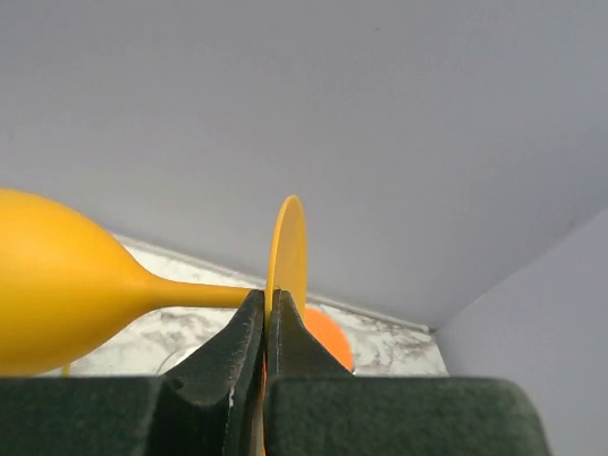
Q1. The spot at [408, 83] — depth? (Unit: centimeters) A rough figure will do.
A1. Looks like 62 cm.

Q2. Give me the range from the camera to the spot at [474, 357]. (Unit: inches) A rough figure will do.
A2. 40 in from the camera.

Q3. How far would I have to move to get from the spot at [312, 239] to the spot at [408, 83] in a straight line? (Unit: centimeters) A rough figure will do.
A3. My estimate is 33 cm.

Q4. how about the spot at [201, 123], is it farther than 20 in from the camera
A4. yes

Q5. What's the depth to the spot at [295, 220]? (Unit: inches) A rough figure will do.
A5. The depth is 7 in.

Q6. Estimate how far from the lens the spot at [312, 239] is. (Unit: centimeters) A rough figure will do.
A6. I'd say 83 cm.

